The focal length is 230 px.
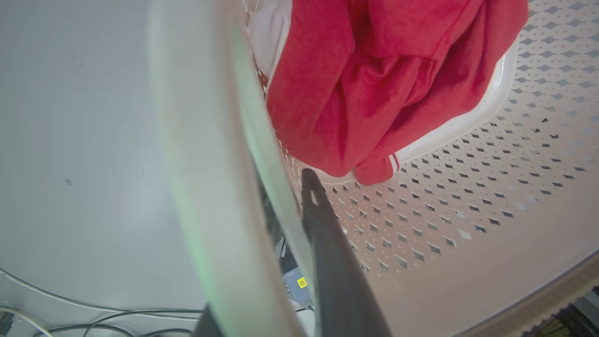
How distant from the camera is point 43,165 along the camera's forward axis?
0.288 meters

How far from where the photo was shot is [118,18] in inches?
10.09

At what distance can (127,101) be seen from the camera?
28.0 cm

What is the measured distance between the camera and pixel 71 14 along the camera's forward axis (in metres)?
0.281

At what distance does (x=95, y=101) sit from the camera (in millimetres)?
275

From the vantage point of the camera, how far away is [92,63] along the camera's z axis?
0.862 feet

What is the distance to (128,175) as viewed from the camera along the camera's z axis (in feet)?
0.995
